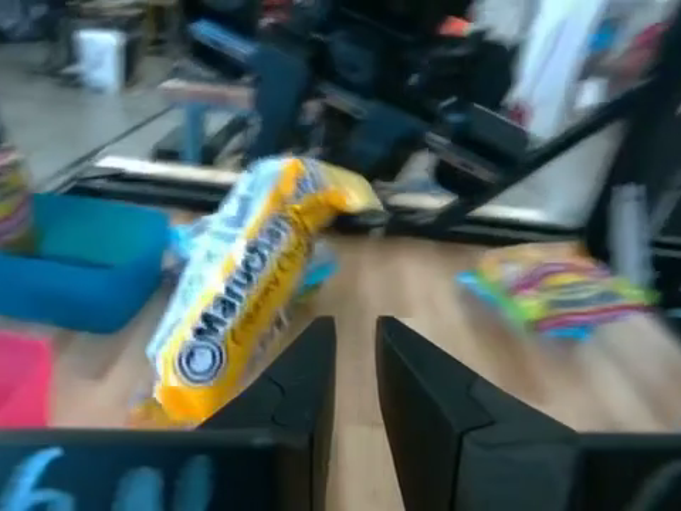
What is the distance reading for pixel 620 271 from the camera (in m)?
0.601

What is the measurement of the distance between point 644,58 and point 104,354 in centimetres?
66.5

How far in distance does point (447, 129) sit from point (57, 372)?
1.069 feet

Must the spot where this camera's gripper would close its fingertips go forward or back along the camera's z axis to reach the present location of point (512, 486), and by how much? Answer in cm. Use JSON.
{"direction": "back", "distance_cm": 6.0}

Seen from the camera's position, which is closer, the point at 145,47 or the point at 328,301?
the point at 328,301

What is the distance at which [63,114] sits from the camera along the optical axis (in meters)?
4.122

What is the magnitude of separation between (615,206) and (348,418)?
19.46 inches

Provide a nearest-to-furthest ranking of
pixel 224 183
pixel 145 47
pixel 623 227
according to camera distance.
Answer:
pixel 623 227 < pixel 224 183 < pixel 145 47

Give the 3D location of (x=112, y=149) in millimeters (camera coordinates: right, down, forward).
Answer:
(-1756, -814, 3446)

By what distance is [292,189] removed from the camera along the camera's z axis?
0.177 metres

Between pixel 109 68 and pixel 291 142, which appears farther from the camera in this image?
pixel 109 68

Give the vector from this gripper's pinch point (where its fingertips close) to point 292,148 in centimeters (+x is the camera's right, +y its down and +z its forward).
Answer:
(-2.8, -7.3, 11.5)

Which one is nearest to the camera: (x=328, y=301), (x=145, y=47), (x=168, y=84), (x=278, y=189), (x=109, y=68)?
(x=278, y=189)

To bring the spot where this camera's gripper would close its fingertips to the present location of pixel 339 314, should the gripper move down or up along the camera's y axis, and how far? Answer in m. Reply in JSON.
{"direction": "down", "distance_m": 0.039}

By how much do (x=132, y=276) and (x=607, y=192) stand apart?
595mm

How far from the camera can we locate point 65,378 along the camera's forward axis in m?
0.332

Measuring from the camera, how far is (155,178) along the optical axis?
2.229 ft

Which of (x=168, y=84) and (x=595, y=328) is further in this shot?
(x=168, y=84)

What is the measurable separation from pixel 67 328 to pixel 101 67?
561.4cm

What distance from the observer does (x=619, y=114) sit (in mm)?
579

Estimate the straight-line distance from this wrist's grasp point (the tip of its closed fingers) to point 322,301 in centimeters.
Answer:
36.9

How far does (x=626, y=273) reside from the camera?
0.594 metres

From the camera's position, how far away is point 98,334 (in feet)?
1.250

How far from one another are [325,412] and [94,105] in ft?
17.519

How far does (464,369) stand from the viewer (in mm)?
79

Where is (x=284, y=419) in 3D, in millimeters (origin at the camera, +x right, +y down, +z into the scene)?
(-7, 22, 60)

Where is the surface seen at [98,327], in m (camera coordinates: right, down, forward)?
(-0.206, 0.061, 0.379)
